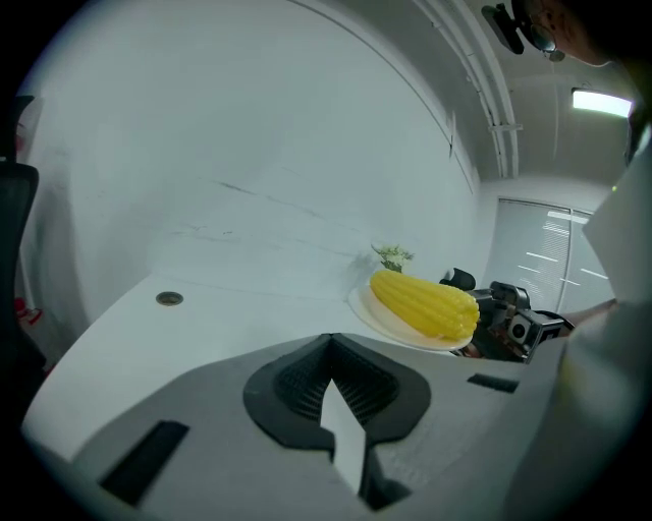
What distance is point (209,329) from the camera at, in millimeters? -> roughly 258 millimeters
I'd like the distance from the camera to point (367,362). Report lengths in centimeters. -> roughly 7.1 centimeters
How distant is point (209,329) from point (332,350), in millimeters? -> roughly 308 millimeters
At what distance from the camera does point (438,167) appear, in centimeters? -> roughly 92.5 centimeters
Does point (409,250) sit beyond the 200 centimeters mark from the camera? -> no
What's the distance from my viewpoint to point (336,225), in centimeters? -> roughly 61.0 centimeters
